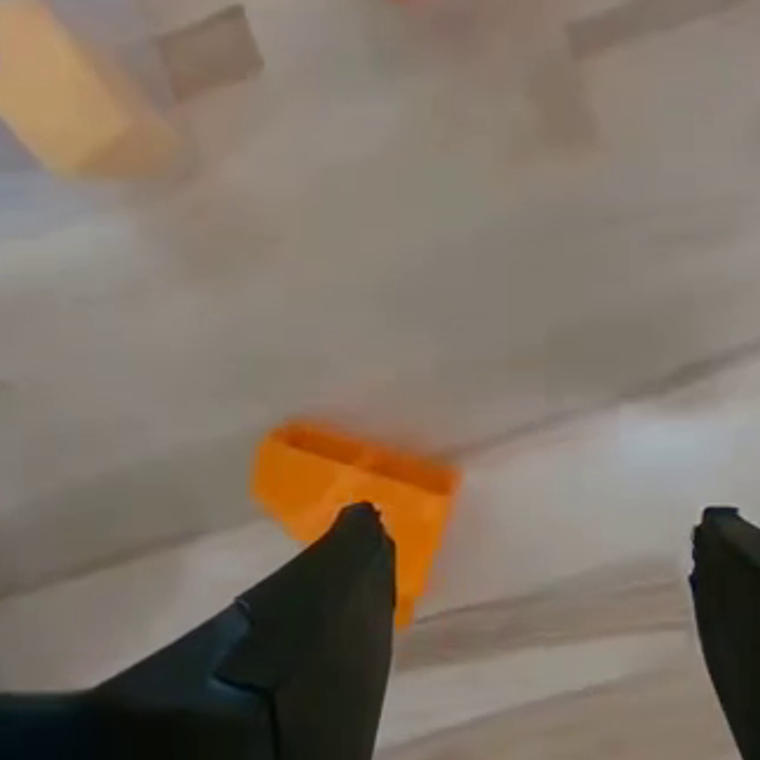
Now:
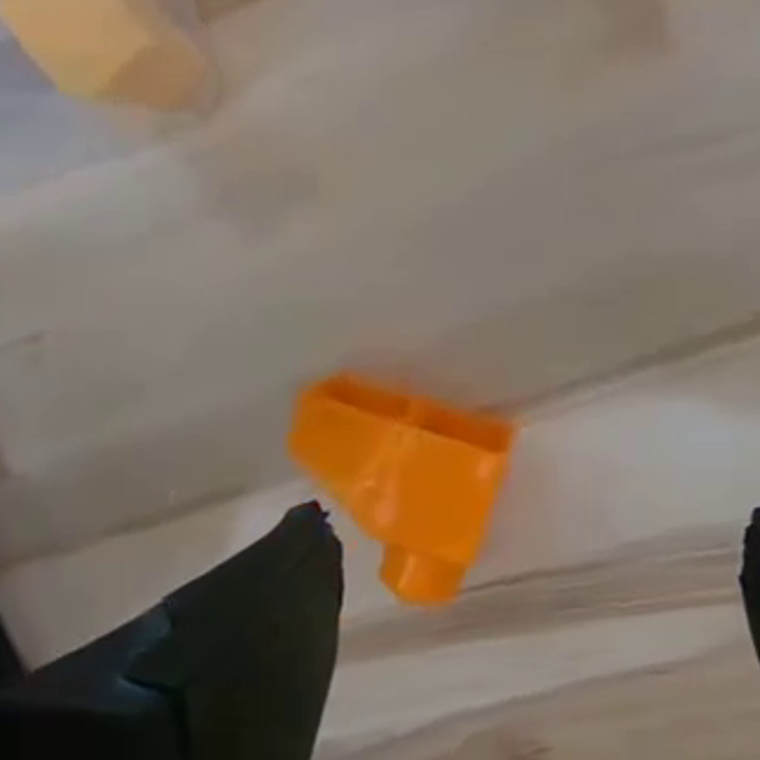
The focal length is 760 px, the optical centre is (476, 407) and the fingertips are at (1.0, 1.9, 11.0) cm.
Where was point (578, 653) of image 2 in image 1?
[515, 680]
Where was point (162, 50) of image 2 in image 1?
[139, 131]
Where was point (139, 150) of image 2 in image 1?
[109, 218]
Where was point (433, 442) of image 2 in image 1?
[385, 486]
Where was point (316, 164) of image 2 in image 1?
[273, 234]
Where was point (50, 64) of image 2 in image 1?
[33, 142]
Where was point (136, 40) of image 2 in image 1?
[115, 122]
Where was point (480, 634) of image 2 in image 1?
[426, 664]
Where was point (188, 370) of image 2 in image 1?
[149, 418]
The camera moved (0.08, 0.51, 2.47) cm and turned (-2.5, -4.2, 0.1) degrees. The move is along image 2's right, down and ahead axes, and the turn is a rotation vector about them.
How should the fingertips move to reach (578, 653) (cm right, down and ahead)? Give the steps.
Match in image 1: (515, 680)
Lens distortion: small
With the camera's turn undone = (515, 680) rotated by (2.5, 4.2, -0.1) degrees = (571, 645)
Disparity in y = 645 - 653 = -8 px, too small to triangulate
Depth by eye ≈ 25.8 cm
Right of the camera = (x - centre x) × depth / focal length = (578 - 476) × 25.8 / 760 = 3.5 cm
Down from the camera = (y - centre y) × depth / focal length = (653 - 407) × 25.8 / 760 = 8.4 cm
From the fingertips = (right, down, depth) - fingertips = (3.5, 8.4, 25.8) - (1.0, 1.9, 11.0) = (2.5, 6.5, 14.8) cm
If I closed now, would that point be between the fingertips? no
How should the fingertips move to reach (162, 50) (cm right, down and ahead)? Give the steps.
Match in image 1: (139, 131)
Lens distortion: small
With the camera's turn undone = (139, 131) rotated by (2.5, 4.2, -0.1) degrees = (198, 102)
Disparity in y = 102 - 50 = 52 px
Pixels from centre = 102 - 407 = -305 px
Depth = (focal length × move down - pixels from centre × move ahead) / disparity = (760 × 0.51 - (-305) × 2.47) / 52 = (387.6 - (-753.35)) / 52 = 1140.95 / 52 = 21.9 cm
Right of the camera ≈ -9.2 cm
Down from the camera ≈ -10.4 cm
From the fingertips = (right, down, depth) - fingertips = (-9.2, -10.4, 21.9) - (1.0, 1.9, 11.0) = (-10.2, -12.3, 10.9) cm
If I closed now, would that point be between the fingertips? no
